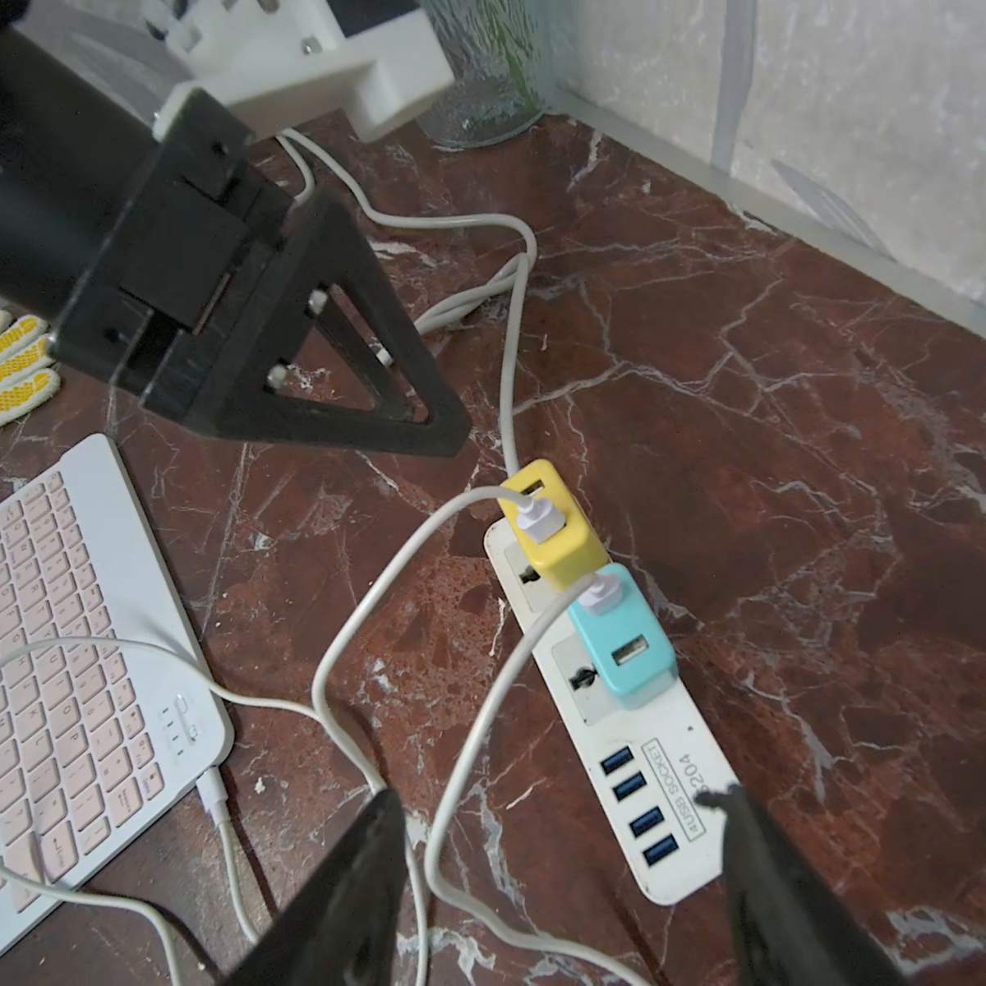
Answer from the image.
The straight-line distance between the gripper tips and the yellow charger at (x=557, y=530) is 11.5 cm.
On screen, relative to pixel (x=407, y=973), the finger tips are higher.
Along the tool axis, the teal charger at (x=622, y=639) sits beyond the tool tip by 8.4 cm.
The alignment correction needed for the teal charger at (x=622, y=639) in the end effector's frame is 2.0 cm right and 3.5 cm down.
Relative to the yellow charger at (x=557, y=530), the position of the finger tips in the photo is lower.
